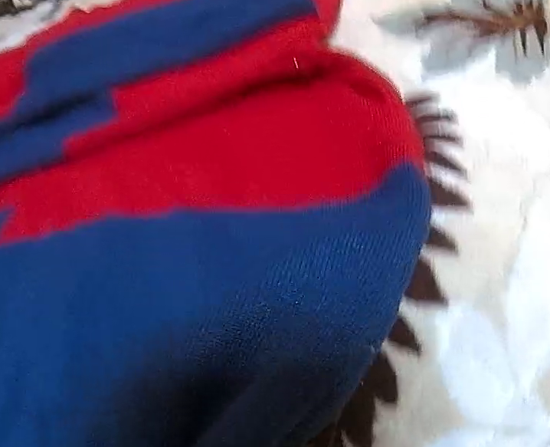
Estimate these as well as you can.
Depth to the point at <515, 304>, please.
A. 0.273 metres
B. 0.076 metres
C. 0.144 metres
C

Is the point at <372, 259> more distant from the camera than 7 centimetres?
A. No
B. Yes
B

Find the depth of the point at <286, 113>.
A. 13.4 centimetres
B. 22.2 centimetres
B

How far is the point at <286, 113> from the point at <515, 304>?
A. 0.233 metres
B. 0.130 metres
B

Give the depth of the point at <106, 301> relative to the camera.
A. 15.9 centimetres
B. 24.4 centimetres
A

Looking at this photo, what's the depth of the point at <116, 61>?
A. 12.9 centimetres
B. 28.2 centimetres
B

